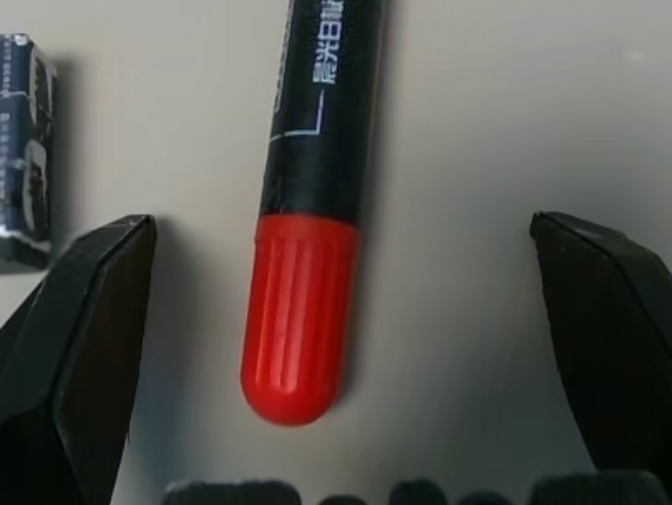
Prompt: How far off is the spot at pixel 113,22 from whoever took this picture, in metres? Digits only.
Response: 0.122

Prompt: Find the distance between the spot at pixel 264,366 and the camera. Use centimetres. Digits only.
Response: 10.0

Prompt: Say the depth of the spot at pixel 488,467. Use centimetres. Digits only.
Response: 10.8

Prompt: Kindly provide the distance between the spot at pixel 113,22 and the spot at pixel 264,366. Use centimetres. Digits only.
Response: 7.4

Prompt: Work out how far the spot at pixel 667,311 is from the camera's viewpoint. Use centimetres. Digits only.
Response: 8.5

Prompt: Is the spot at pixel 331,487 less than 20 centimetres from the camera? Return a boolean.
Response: true

